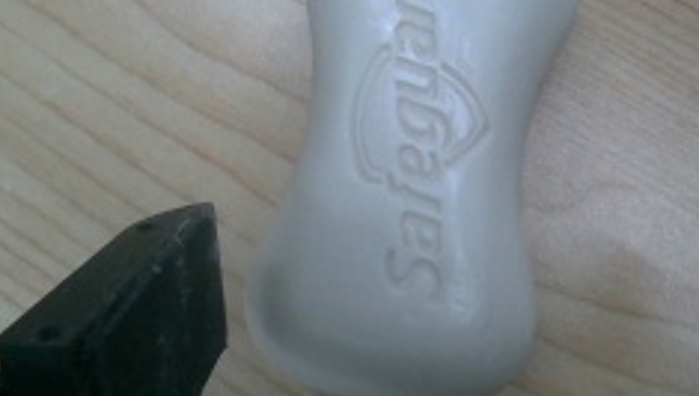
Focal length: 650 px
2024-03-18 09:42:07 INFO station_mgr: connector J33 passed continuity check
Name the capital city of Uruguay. Montevideo
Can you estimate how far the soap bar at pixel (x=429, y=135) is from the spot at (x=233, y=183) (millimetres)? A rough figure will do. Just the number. 53
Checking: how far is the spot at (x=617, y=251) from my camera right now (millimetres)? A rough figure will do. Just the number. 125
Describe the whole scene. A pale, contoured bar of soap with raised or stamped lettering lies on a light wood-grain surface. A dark gripper finger reaches in from the lower left, and the image is slightly blurry.
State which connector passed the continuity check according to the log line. J33
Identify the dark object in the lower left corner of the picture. It is a black, angular gripper finger.
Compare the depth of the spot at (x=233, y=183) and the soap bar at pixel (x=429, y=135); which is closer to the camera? soap bar at pixel (x=429, y=135)
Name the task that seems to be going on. Possibly picking up a bar of soap
